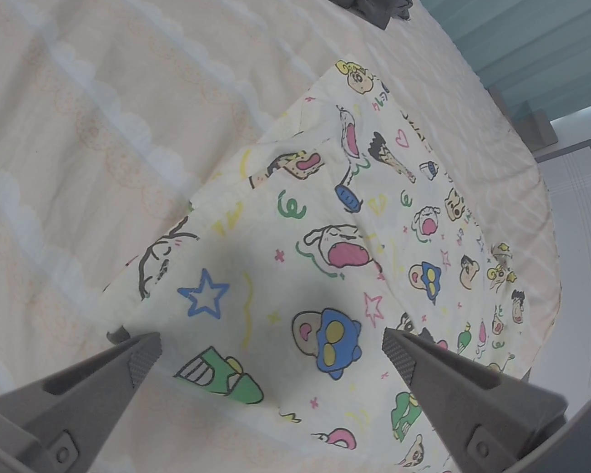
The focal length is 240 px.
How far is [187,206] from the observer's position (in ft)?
0.383

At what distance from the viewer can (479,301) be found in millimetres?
274

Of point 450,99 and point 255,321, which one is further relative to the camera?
point 450,99

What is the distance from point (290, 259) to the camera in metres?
0.139

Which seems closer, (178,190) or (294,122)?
(178,190)

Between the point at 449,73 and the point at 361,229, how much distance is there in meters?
0.627

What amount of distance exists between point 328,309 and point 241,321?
0.188 feet

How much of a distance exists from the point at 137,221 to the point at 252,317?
0.256 ft

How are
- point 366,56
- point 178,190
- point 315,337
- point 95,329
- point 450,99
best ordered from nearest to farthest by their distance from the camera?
point 95,329
point 178,190
point 315,337
point 366,56
point 450,99

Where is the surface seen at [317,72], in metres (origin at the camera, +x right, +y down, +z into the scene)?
(0.023, -0.150, 0.187)

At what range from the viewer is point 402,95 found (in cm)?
26.9

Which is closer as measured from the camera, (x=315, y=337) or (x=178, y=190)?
(x=178, y=190)

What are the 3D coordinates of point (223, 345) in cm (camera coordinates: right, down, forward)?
(-3.6, 5.6, 11.0)

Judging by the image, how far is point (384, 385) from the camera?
0.537 feet

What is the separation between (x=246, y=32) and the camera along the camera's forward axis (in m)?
0.155

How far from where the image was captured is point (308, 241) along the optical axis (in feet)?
0.487

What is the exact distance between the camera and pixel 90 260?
87mm

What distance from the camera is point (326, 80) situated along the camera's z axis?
18.4 centimetres

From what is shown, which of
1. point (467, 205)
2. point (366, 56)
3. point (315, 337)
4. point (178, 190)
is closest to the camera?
point (178, 190)

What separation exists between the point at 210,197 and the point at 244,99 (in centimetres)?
7.9

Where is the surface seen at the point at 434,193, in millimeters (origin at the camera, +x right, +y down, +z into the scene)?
(165, -49, 255)

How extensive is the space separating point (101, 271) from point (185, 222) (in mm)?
49

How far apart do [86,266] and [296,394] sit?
13.6 cm
